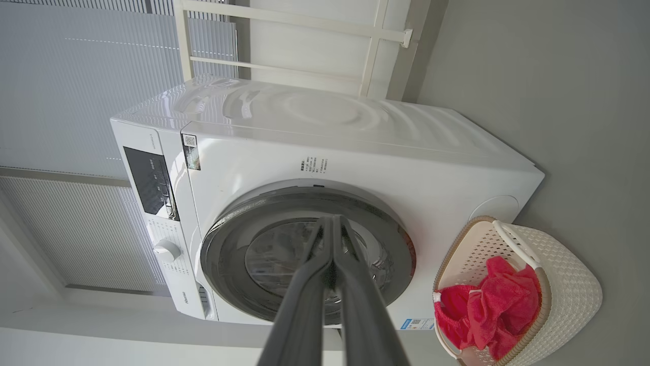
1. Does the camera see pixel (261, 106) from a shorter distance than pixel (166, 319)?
Yes.
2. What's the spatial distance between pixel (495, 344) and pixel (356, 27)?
1.29m or so.
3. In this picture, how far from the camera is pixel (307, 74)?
Around 1.30m.
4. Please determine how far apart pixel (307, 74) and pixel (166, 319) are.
roughly 2.15m
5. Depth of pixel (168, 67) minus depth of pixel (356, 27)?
Pixel (168, 67) is 0.20m farther back.
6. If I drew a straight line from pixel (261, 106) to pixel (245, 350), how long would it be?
Roughly 1.90m.
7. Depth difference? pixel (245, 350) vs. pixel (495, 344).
About 1.41m.
